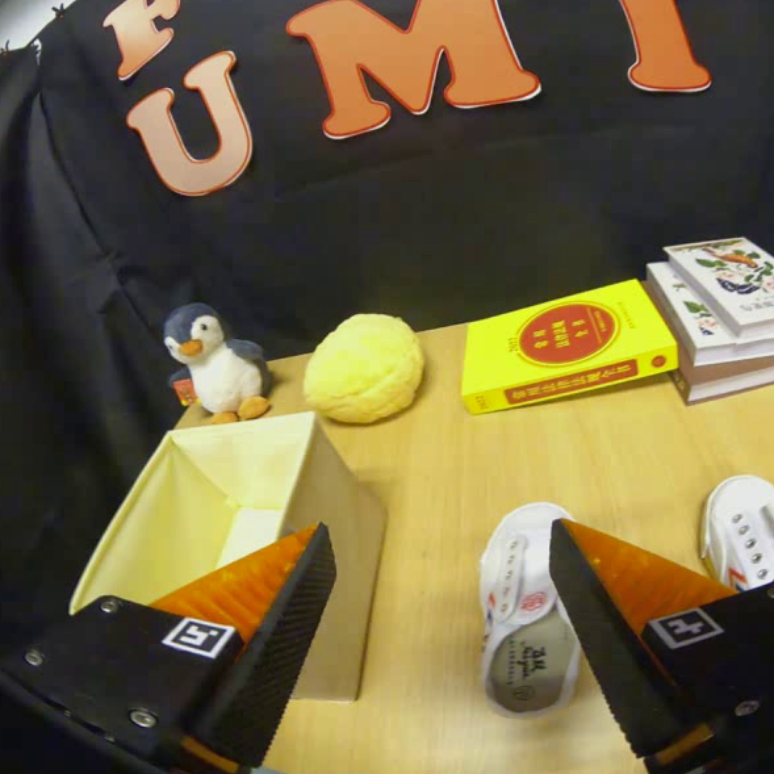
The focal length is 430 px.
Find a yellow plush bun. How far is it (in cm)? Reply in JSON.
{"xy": [365, 360], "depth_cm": 51.8}
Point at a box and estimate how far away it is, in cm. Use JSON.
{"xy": [243, 481], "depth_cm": 42.3}
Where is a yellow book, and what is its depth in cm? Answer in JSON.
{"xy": [588, 341], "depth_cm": 49.1}
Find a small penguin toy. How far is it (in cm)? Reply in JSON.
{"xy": [226, 369], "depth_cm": 63.2}
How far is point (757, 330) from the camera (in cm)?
37.9
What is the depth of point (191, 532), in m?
0.382
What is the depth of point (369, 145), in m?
0.617
